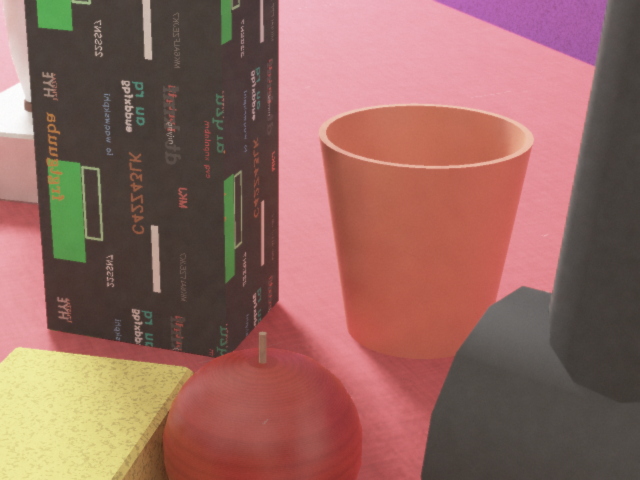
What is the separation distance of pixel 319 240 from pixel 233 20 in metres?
0.19

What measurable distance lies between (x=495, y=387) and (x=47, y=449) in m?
0.21

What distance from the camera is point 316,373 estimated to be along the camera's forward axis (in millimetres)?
439

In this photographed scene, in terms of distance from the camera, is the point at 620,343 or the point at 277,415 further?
the point at 277,415

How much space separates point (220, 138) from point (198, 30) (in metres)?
0.04

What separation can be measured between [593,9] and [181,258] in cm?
56.4

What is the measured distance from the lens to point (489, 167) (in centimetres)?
53.6

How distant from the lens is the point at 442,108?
0.61 m

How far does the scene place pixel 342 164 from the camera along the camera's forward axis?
548 mm

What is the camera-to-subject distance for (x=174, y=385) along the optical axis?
1.538 feet

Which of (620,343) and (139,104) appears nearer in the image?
(620,343)

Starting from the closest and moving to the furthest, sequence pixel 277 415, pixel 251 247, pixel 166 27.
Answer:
pixel 277 415, pixel 166 27, pixel 251 247

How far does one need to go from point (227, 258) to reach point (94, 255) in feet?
0.20

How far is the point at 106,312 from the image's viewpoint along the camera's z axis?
583mm

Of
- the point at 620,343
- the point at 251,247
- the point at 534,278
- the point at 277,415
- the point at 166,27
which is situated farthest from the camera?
the point at 534,278

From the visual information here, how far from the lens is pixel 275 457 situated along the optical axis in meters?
0.42

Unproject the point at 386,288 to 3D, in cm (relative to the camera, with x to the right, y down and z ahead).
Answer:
(2.8, 2.0, 56.2)

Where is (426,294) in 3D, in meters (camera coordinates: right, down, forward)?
(0.044, 0.022, 0.559)

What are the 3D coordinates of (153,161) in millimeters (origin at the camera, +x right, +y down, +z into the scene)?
(-68, -32, 549)

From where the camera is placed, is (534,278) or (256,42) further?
(534,278)

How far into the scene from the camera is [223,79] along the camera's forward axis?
0.53 metres

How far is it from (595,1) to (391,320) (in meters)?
0.53

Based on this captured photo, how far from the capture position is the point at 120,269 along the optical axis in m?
0.57
